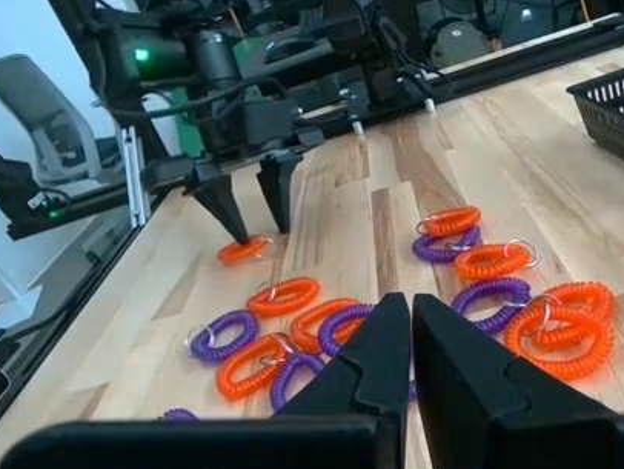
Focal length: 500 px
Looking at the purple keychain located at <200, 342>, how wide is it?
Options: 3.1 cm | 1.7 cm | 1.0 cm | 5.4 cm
5.4 cm
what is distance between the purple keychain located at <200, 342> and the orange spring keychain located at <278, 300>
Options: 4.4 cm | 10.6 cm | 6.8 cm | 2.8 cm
6.8 cm
